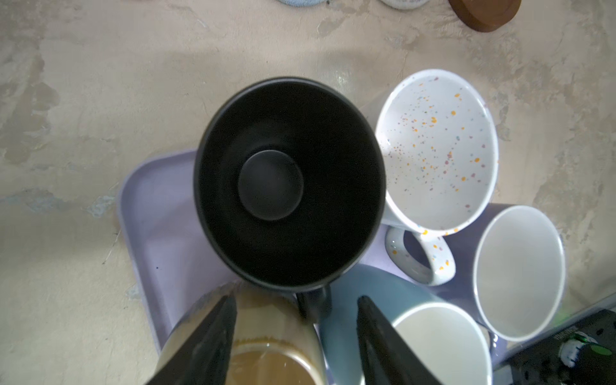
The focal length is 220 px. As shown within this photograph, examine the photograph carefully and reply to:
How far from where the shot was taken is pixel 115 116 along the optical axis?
6.66 inches

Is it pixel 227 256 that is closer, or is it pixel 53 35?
pixel 227 256

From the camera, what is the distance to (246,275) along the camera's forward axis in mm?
90

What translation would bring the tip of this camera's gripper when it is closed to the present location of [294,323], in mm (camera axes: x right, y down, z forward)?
(0, 24, 31)

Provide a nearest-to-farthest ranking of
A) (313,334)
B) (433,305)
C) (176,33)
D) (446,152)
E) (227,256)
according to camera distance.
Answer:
(227,256), (433,305), (313,334), (446,152), (176,33)

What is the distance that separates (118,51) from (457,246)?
29.5cm

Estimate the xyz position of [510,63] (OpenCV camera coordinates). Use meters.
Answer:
(0.274, -0.146, 0.273)

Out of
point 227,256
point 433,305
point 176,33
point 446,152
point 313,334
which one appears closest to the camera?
point 227,256

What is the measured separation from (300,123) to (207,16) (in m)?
0.14

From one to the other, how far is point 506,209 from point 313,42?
0.20 m

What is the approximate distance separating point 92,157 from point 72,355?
14.0 centimetres

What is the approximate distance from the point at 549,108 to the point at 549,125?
0.02 metres

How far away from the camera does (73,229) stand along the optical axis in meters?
0.16

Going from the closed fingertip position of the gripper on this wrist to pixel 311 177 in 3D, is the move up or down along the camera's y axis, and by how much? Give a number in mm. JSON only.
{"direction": "up", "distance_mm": 57}

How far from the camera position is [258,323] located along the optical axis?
0.11m

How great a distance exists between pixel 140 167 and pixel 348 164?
0.497ft

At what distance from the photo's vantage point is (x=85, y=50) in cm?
16.5

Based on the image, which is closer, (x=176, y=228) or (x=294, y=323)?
(x=294, y=323)

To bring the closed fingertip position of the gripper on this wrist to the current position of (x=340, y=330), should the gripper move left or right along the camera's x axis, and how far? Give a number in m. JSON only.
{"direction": "right", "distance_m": 0.028}

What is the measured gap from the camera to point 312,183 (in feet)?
0.58

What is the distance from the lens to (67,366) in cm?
16.0

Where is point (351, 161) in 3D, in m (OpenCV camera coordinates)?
(0.032, -0.013, 0.123)

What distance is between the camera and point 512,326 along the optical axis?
15.4cm

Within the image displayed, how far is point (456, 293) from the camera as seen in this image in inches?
5.88

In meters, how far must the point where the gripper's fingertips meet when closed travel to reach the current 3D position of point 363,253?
0.04

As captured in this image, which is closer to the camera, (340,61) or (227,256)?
(227,256)

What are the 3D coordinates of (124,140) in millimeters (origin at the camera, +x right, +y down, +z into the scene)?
(-136, -34, 171)
